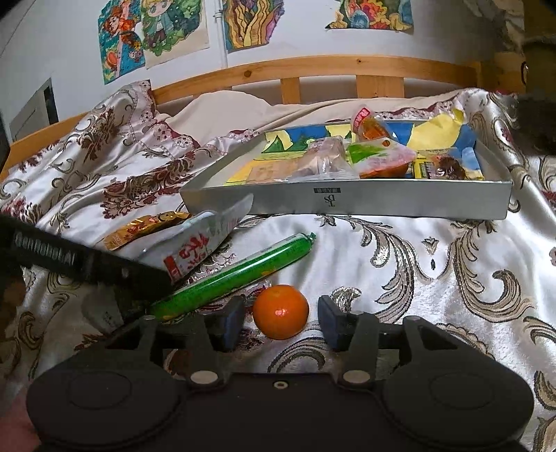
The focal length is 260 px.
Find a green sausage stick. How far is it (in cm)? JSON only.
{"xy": [236, 274], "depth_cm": 18.4}
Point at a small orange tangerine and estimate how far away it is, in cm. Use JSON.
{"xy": [280, 311], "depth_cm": 13.0}
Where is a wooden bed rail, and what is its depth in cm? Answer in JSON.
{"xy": [312, 69], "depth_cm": 53.5}
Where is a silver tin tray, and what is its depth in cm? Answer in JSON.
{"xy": [348, 203], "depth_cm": 22.0}
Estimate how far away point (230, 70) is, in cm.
57.9
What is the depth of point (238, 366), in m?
0.133
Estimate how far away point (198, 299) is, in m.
0.173
